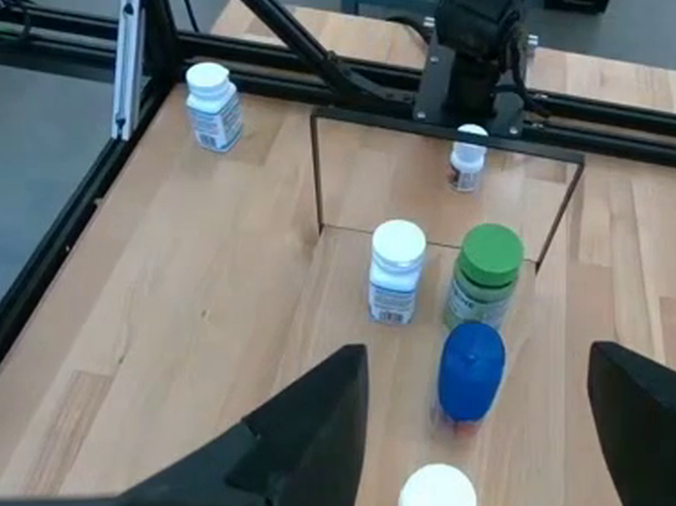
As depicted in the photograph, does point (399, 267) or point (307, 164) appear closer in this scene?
point (399, 267)

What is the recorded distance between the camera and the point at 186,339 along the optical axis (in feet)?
1.754

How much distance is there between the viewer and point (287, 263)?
580 millimetres

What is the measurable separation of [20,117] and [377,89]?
1.626 metres

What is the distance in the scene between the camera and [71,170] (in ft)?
5.946

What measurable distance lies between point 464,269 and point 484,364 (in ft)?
0.271

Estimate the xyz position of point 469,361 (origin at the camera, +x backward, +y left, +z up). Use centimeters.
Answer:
(-35.9, -8.3, -6.8)

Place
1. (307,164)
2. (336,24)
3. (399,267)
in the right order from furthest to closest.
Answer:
(336,24) → (307,164) → (399,267)

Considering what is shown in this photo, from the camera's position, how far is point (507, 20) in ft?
1.828

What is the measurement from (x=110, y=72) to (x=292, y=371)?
0.464 m

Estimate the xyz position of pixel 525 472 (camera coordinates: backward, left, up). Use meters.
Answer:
(-0.447, -0.150, -0.177)

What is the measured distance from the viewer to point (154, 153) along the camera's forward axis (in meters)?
0.673

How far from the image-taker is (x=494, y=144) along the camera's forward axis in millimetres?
635

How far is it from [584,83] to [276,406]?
0.765 m

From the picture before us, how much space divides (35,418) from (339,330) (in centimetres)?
25.1

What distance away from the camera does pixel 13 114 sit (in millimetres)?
1955

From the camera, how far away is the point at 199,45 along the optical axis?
733 millimetres

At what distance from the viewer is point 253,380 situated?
0.508 meters

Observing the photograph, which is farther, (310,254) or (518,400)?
(310,254)

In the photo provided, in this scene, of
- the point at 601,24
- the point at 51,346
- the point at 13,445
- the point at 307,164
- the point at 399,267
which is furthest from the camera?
the point at 601,24

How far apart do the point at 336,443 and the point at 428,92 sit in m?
0.651

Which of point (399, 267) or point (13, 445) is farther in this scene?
point (13, 445)

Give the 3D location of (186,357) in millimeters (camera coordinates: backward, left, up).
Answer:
(-524, 128, -90)
